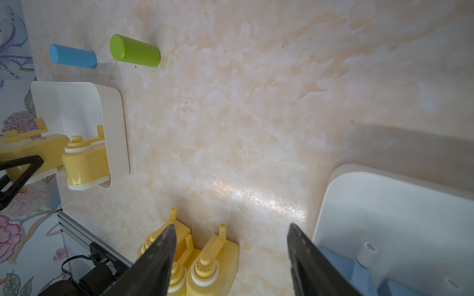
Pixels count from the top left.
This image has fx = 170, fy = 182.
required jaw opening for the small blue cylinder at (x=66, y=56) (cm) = 3
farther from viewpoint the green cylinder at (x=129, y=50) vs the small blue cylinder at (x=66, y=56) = small blue cylinder
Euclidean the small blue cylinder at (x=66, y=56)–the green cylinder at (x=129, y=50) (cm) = 17
